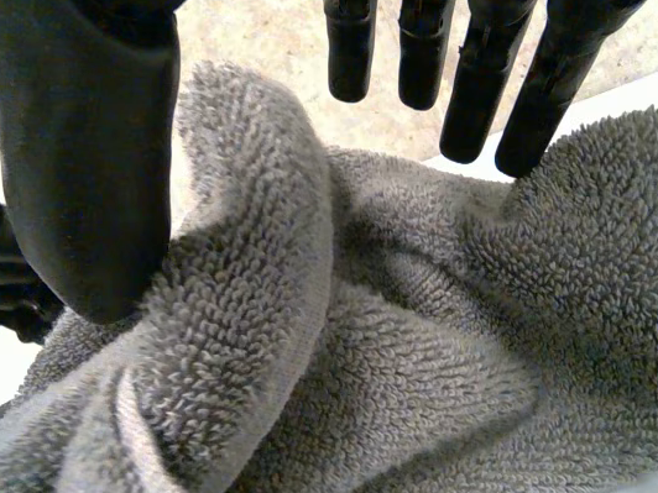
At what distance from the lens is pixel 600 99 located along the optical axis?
54.2 cm

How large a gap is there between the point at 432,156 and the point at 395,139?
57 mm

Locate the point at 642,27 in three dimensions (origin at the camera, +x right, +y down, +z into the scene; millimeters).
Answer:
(346, -242, 531)

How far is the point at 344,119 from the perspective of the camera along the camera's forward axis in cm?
69.4

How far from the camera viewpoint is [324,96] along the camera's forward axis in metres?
0.69

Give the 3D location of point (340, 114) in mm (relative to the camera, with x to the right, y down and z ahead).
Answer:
(17, -187, 693)

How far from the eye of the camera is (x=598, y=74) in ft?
1.84

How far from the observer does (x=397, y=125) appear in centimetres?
67.2

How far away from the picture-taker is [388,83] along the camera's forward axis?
2.140ft

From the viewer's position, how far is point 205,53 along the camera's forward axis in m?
0.73

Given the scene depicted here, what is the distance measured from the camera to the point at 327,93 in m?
0.69

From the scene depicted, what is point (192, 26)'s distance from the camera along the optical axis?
0.71 meters

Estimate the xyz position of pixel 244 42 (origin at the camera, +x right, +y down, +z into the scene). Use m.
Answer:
(-0.121, -0.292, 0.699)
